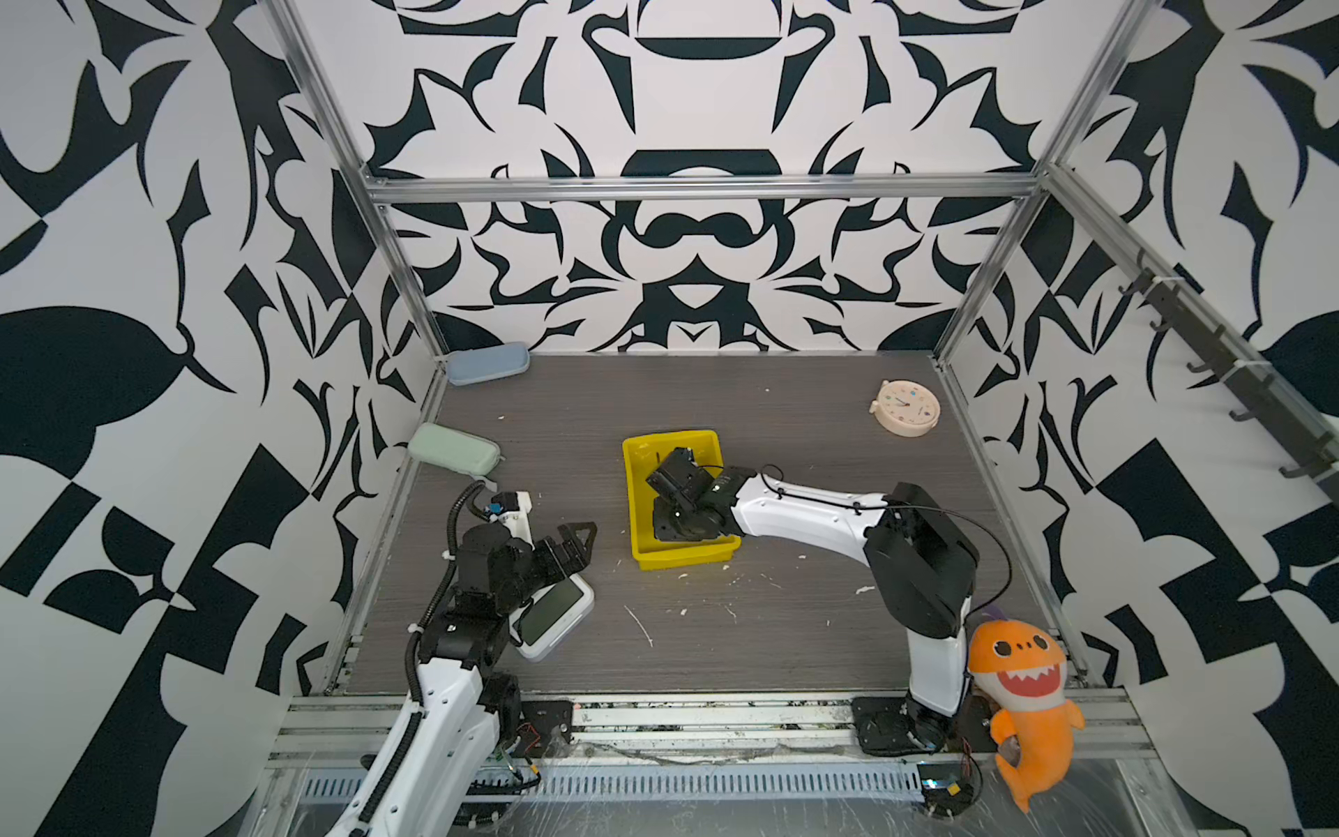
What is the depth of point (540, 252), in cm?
107.7
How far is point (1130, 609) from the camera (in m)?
0.772
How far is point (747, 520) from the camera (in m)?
0.630
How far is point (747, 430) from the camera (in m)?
1.099
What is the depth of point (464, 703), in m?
0.553
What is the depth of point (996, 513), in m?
1.020
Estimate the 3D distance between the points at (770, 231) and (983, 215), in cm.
40.7
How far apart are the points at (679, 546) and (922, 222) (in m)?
0.774
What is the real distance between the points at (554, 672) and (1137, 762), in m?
0.830
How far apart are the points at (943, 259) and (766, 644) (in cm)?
83.8
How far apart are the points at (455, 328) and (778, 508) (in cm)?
93.0
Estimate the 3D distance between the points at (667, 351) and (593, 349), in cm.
17.9
